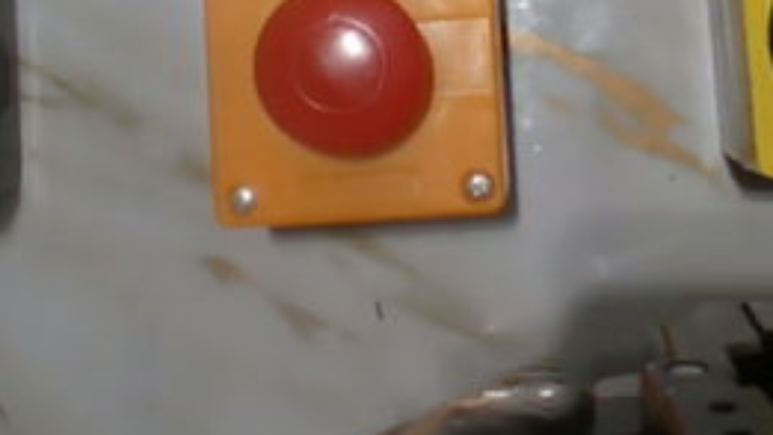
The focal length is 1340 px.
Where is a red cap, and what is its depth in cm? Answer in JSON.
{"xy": [347, 69], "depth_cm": 30.5}
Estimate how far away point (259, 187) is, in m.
0.33
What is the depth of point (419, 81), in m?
0.31
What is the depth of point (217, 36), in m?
0.33
